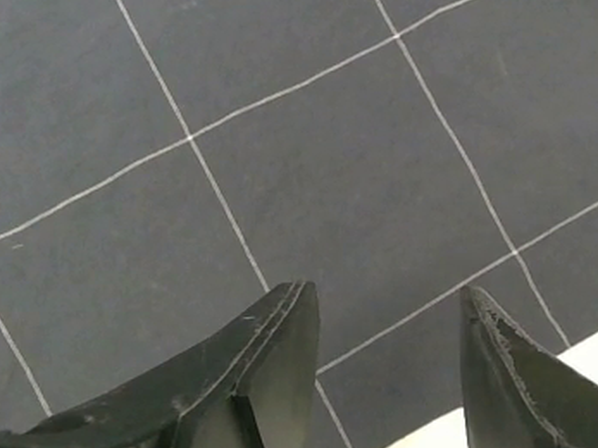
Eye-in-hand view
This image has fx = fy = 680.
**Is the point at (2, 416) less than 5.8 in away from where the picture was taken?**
no

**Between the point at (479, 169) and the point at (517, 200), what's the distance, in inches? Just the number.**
0.7

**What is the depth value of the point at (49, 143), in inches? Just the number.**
10.2

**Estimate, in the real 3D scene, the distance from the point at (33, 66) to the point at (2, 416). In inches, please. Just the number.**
4.9

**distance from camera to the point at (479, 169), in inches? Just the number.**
9.8

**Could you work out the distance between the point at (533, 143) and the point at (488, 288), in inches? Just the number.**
2.3

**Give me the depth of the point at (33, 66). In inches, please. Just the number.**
10.3

